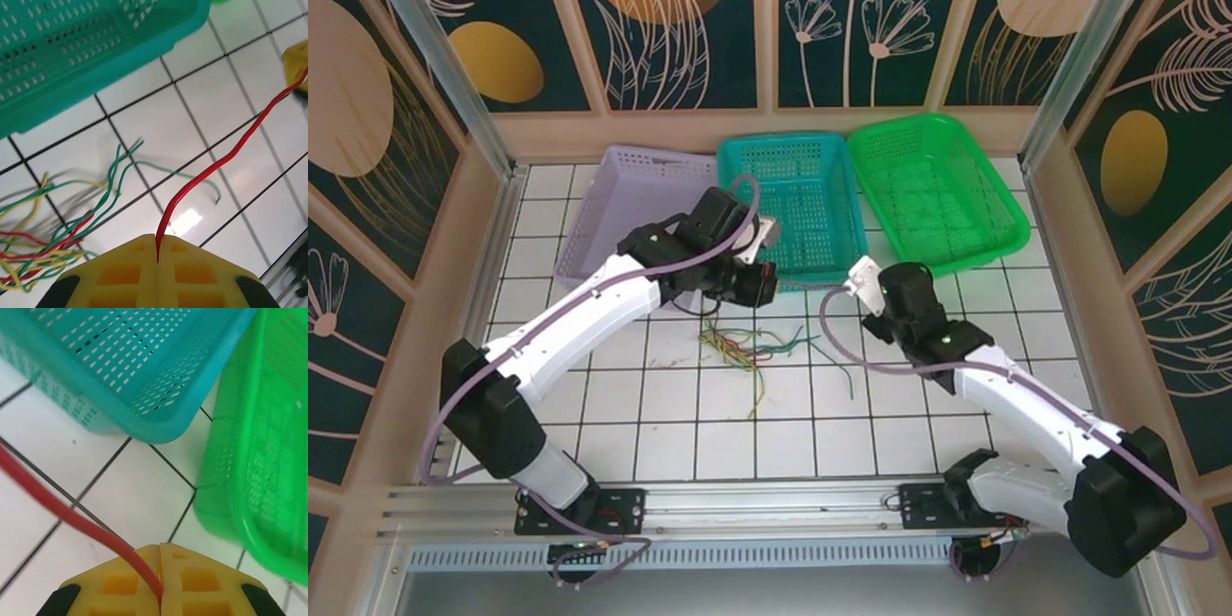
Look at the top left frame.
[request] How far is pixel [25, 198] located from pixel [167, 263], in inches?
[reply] About 8.9 in apart.
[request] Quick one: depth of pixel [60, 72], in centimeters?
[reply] About 27.2 cm.
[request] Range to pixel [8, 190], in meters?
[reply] 0.250 m, roughly.
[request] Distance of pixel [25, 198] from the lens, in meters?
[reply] About 0.252 m from the camera.
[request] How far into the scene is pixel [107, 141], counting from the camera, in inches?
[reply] 11.4 in, roughly.
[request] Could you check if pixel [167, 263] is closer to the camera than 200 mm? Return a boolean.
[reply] true
